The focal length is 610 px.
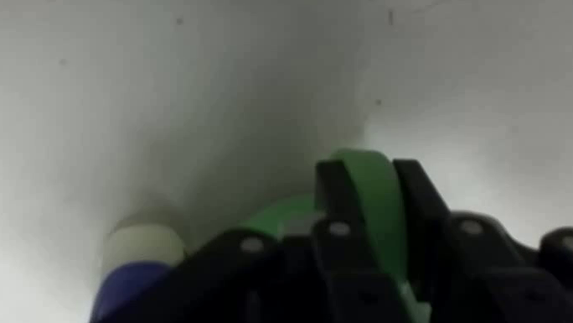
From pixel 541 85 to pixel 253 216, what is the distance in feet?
0.344

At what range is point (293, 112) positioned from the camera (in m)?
0.195

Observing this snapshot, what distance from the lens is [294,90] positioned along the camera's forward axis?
19.2 centimetres

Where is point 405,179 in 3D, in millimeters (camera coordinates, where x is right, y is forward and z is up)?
(30, 156, -4)

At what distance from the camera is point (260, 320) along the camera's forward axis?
121 millimetres

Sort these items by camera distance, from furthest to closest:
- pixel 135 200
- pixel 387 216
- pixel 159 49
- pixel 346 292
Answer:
1. pixel 135 200
2. pixel 159 49
3. pixel 387 216
4. pixel 346 292

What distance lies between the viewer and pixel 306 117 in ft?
0.647

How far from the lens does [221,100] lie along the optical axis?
0.616 ft

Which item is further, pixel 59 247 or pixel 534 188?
pixel 534 188

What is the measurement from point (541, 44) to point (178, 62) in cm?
11.6

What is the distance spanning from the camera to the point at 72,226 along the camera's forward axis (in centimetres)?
19.8

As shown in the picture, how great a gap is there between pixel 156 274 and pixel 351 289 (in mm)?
96

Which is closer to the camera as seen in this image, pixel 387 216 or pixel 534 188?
pixel 387 216

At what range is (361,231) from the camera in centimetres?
12.9

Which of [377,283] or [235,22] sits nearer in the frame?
[377,283]

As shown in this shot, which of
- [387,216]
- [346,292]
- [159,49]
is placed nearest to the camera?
[346,292]

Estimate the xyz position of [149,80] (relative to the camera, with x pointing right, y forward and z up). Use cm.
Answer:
(-4.1, 17.9, 2.4)

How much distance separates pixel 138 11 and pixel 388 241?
9.2 cm

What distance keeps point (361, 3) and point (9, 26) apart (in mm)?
100

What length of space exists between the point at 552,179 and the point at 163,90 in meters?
0.139

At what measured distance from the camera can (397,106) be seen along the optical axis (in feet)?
0.663

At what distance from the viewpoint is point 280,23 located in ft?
0.591

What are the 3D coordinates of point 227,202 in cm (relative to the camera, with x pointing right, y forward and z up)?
(-2.0, 20.6, -1.4)
